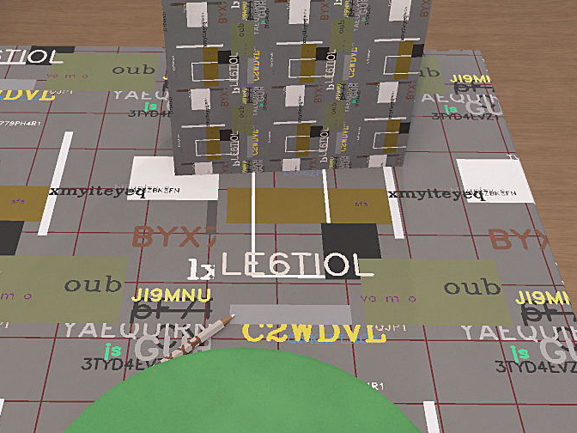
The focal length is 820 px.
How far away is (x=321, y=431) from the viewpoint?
0.506 meters

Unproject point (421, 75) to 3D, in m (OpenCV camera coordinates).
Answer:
(0.129, -0.137, 0.805)

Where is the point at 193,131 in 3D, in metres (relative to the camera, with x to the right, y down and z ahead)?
(-0.076, -0.068, 0.654)

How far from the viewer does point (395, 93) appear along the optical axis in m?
0.650

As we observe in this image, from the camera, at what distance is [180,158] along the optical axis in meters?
0.672

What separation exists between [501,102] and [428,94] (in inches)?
63.03

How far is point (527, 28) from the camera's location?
2.591 m

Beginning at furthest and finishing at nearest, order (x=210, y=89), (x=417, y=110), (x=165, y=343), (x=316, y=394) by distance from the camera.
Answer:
(x=417, y=110) → (x=210, y=89) → (x=165, y=343) → (x=316, y=394)

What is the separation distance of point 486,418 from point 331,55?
0.281 metres

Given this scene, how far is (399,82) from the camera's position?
643mm

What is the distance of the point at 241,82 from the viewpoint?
0.626m

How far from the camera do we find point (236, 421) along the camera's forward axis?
511 millimetres

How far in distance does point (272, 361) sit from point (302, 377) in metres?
0.022

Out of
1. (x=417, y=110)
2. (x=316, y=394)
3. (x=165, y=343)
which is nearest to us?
(x=316, y=394)

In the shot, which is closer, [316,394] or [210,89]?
[316,394]

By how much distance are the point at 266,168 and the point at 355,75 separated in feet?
0.370

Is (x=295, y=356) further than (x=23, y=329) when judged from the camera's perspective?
No

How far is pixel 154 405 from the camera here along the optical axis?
1.660ft

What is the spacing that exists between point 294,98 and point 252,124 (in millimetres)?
41

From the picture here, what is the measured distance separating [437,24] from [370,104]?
6.705ft

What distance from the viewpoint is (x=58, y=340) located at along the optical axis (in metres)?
0.558

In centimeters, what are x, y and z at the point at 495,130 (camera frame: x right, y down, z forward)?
(18.6, -7.8, 74.6)

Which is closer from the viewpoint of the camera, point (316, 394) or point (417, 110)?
point (316, 394)
